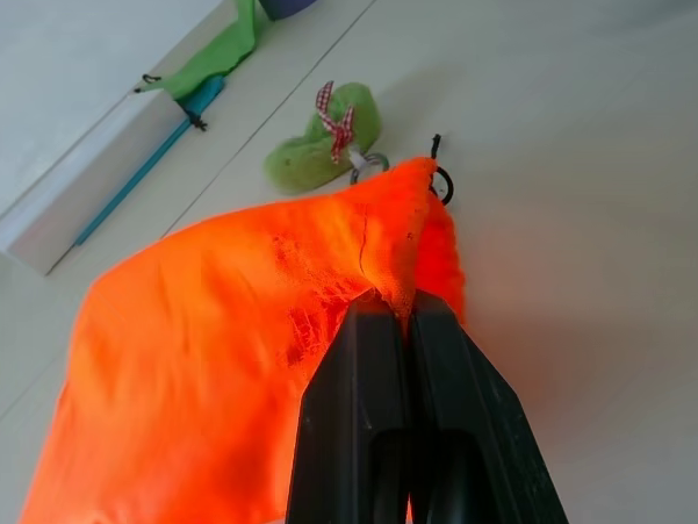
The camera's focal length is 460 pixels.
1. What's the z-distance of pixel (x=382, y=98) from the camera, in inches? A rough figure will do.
11 in.
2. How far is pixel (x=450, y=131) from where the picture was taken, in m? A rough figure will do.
0.22 m.
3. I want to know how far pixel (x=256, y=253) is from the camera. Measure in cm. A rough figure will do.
14 cm.
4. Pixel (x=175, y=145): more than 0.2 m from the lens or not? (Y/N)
Y.
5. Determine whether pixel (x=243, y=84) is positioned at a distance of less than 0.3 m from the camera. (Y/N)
N.
